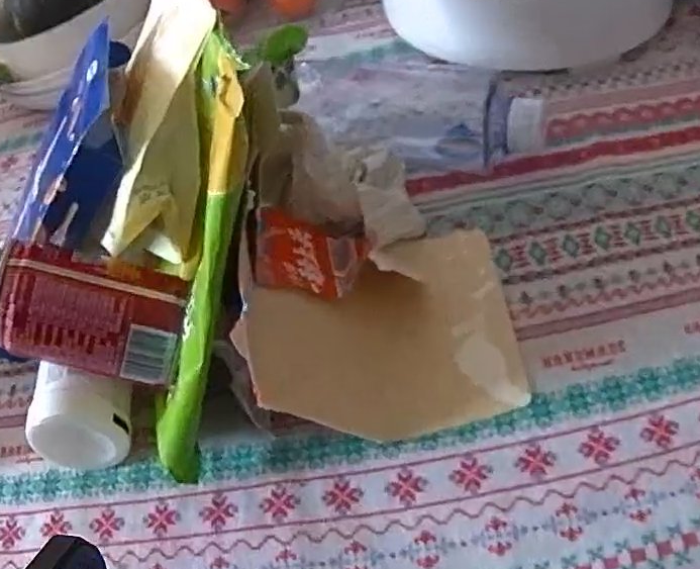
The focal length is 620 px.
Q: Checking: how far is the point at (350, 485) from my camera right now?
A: roughly 29.1 centimetres
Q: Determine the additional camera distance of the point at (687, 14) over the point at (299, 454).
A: roughly 15.0 centimetres
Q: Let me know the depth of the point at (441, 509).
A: roughly 27.4 centimetres
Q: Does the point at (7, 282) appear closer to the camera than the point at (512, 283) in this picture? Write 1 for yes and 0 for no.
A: 1
